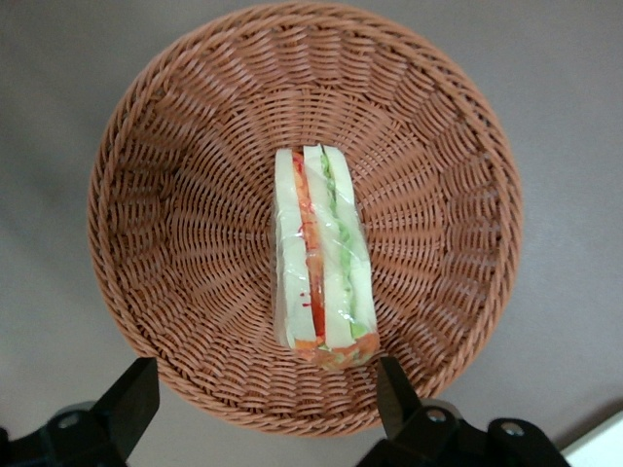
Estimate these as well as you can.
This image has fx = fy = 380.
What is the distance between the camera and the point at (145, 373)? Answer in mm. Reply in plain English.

In this image, the depth of the point at (145, 373) is roughly 135 millimeters.

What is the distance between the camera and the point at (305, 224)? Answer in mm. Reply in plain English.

In this image, the depth of the point at (305, 224) is roughly 219 millimeters.

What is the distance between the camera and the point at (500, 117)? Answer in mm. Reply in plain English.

In this image, the depth of the point at (500, 117) is roughly 278 millimeters.

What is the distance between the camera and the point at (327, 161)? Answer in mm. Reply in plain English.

In this image, the depth of the point at (327, 161) is roughly 251 millimeters.

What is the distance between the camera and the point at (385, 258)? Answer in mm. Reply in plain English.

In this image, the depth of the point at (385, 258) is roughly 287 millimeters.

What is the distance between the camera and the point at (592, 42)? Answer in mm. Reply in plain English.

In this image, the depth of the point at (592, 42) is roughly 264 millimeters.

